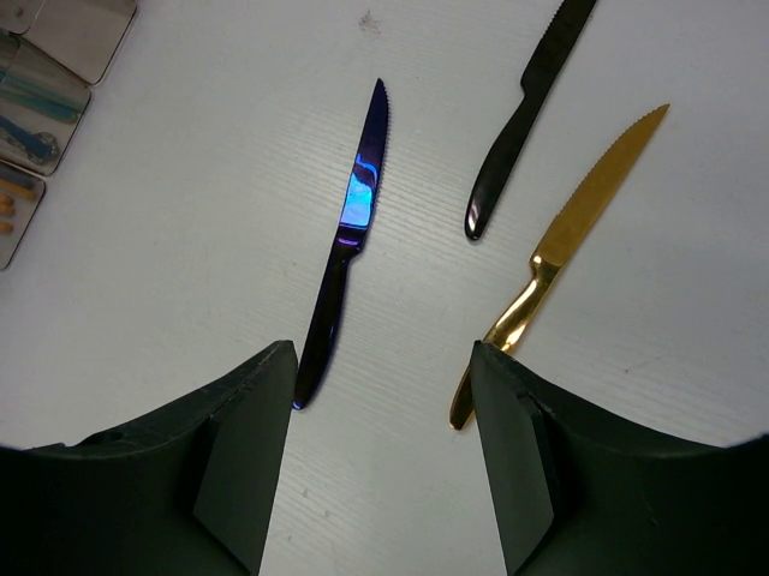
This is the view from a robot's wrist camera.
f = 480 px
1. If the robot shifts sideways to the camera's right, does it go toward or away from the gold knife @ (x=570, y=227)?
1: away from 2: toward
2
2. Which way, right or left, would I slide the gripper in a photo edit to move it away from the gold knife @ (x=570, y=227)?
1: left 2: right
1
